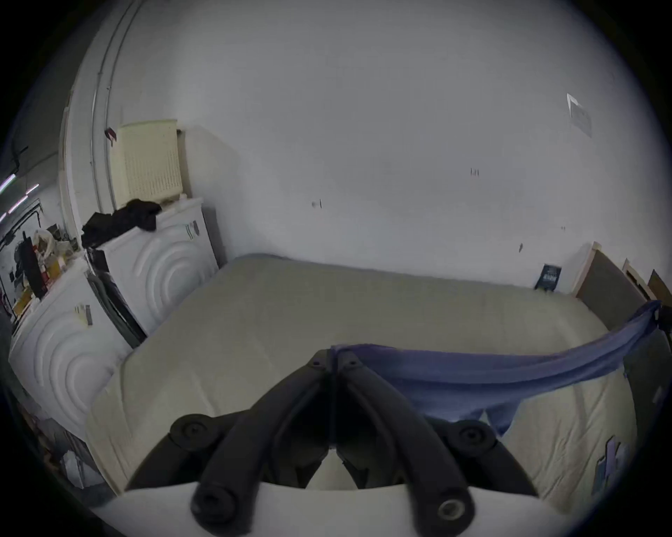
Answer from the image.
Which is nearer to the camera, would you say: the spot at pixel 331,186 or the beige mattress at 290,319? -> the beige mattress at 290,319
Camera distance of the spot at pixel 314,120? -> 640 millimeters
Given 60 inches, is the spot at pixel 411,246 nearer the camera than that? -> yes
